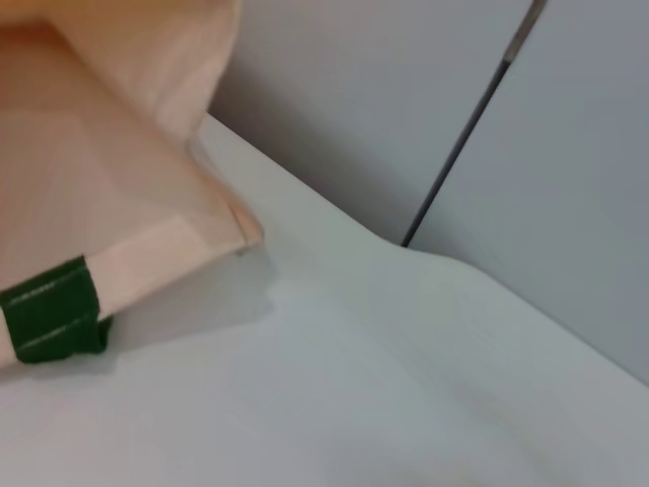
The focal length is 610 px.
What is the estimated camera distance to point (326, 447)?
0.257 meters

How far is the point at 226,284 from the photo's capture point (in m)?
0.295

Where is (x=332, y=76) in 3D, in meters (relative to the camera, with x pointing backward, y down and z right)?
(-0.332, -0.091, 0.000)

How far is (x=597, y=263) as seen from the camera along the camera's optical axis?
296 millimetres

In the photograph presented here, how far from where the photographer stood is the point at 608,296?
0.989 ft

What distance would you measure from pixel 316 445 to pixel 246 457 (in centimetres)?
2.9

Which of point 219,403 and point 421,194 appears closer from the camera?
point 219,403

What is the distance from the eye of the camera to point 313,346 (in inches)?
11.23

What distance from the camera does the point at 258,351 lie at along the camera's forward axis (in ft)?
0.909

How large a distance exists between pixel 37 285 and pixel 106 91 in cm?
14.0

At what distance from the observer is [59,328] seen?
0.824 feet

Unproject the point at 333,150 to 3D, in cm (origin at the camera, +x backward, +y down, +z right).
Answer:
(-36.1, -5.5, 0.1)

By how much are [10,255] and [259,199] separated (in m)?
0.122

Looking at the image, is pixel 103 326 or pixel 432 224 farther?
pixel 432 224

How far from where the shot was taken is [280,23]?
13.22 inches

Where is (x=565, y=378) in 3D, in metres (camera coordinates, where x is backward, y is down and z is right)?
(-0.306, 0.066, 0.116)

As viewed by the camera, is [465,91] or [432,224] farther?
[432,224]

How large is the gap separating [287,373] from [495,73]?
16.2cm

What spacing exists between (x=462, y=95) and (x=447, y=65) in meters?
0.016

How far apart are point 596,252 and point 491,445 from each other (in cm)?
10.4

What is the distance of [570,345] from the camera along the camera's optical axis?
319mm
